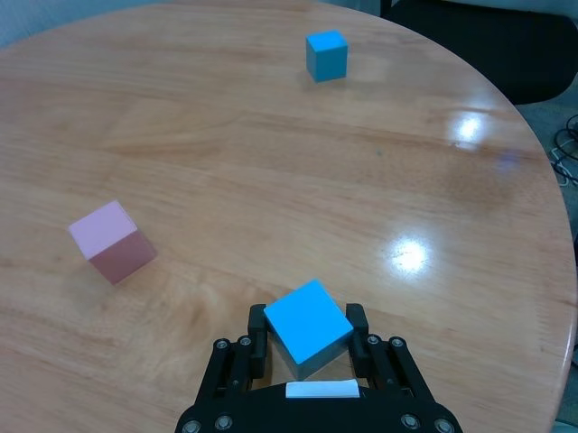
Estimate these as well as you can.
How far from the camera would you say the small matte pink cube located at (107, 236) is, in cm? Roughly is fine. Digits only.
19
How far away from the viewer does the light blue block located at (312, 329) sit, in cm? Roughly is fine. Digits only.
16
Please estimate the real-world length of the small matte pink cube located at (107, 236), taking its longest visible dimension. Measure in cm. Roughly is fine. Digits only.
4
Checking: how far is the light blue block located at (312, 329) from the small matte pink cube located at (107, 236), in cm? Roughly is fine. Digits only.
12
